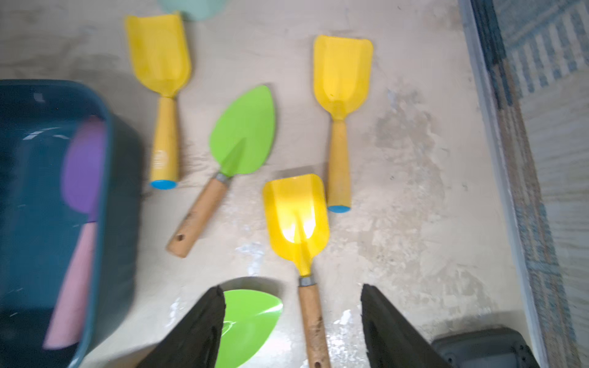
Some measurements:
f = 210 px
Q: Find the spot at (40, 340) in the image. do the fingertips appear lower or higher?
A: higher
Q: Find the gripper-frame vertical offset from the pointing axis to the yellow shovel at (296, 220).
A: 2.1 in down
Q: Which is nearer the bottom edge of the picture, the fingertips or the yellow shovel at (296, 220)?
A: the fingertips
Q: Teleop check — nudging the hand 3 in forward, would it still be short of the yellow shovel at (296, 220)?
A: yes
